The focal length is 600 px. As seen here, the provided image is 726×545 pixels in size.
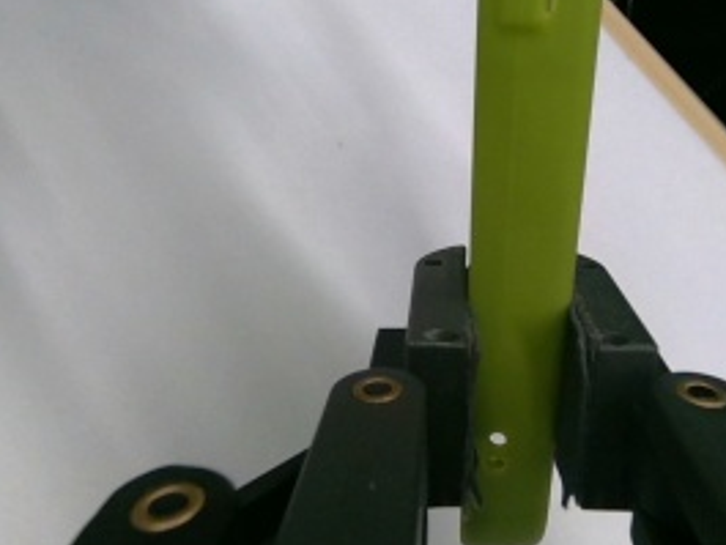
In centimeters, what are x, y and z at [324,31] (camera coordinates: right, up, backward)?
(-1.5, 10.0, -24.8)

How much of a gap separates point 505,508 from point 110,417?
0.318ft

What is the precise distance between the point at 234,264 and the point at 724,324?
21.7 centimetres

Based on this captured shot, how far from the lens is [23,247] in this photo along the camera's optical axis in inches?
6.25

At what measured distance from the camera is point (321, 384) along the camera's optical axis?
6.64 inches

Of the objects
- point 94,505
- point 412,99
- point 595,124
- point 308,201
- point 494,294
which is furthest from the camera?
point 595,124

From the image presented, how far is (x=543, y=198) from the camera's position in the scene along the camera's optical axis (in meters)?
0.073

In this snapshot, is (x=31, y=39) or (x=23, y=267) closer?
(x=23, y=267)

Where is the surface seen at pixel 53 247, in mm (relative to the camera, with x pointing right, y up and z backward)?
(-77, 6, -162)

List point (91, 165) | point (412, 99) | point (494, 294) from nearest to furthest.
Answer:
point (494, 294)
point (91, 165)
point (412, 99)

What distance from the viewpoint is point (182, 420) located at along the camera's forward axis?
0.151 metres

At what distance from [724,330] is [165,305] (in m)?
0.232

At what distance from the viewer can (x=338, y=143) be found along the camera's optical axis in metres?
0.218

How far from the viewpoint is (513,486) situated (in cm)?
8.8

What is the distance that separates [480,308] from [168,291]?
0.357 feet

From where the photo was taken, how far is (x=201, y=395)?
156mm

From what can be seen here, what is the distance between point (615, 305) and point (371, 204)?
13.6 centimetres

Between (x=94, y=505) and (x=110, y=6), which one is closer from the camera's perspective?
(x=94, y=505)

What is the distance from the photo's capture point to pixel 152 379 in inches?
6.05

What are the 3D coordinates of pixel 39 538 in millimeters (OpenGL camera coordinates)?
(-64, -53, -131)

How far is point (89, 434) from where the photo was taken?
143mm

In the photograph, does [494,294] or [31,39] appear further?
[31,39]

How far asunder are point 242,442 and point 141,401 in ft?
0.084
